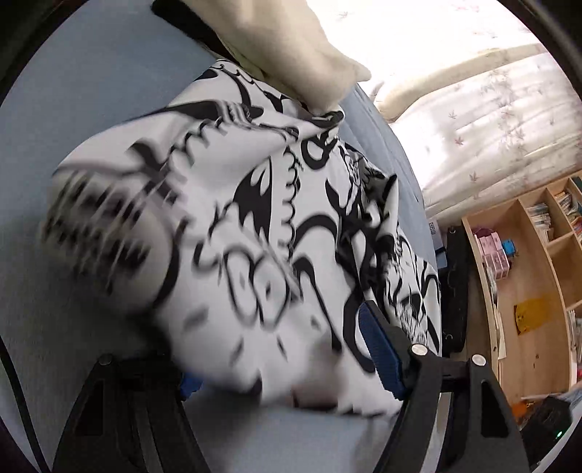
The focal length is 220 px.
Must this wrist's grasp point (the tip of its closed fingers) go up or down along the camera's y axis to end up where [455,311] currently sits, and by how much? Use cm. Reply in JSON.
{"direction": "down", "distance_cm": 29.6}

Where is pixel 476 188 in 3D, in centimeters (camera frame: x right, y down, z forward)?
(115.4, -36.7, 99.8)

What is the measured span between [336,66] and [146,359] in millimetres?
259

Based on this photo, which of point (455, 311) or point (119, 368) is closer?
point (119, 368)

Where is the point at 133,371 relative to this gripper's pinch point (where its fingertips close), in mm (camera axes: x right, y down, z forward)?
(-47, 2, -83)

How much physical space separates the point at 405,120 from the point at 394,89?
196 mm

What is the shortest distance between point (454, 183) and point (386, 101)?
63.2cm

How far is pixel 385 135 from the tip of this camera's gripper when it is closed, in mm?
850

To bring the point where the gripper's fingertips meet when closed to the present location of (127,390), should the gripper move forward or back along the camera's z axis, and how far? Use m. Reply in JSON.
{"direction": "back", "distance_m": 0.088}

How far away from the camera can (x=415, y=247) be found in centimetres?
52.3

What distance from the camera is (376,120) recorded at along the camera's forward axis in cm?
70.1

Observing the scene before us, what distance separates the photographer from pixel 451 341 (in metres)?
0.84

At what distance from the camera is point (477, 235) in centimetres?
104.0

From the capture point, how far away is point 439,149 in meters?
1.01

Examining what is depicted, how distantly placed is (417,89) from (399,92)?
0.10 metres

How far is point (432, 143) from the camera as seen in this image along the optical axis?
39.20 inches

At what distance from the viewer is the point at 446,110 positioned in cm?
79.1

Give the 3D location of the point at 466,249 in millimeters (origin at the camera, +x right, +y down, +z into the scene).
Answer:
(1003, 9, 988)

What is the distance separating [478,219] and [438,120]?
67.1 cm

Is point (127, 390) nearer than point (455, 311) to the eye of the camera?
Yes

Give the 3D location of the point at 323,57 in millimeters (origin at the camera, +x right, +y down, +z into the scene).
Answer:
(31, -178, 151)

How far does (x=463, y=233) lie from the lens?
103.2cm

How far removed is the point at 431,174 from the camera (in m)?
1.11

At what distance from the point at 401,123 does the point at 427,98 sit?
0.22 m
